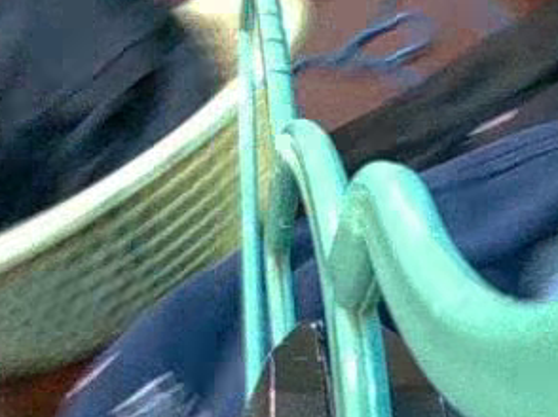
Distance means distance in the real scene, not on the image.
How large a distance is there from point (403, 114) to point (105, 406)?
23.7cm

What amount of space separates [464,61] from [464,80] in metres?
0.020

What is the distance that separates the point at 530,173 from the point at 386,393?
22.5 cm

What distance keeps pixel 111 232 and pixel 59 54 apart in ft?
0.598

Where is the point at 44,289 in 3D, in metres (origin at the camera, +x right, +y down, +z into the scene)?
(-0.094, 0.032, 0.312)

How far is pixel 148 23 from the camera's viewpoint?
0.486 metres

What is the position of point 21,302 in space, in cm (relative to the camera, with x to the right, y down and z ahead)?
(-10.3, 3.8, 31.1)

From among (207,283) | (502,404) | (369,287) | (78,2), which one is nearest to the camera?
(502,404)

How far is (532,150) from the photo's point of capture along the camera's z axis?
28.7 centimetres

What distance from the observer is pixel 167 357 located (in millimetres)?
255

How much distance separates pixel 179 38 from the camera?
488 millimetres

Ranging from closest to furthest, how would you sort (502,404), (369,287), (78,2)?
(502,404) < (369,287) < (78,2)

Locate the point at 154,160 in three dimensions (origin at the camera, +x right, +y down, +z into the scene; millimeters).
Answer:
(-49, -19, 306)

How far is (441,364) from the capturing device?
5.6 centimetres

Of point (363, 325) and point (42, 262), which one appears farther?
point (42, 262)

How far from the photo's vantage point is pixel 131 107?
440 mm

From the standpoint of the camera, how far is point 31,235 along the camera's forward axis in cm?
29.0

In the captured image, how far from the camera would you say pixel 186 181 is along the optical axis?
13.08 inches

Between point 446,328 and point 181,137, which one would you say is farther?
point 181,137

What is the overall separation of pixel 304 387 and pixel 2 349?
0.913ft

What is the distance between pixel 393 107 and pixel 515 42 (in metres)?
0.075

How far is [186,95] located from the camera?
449 mm
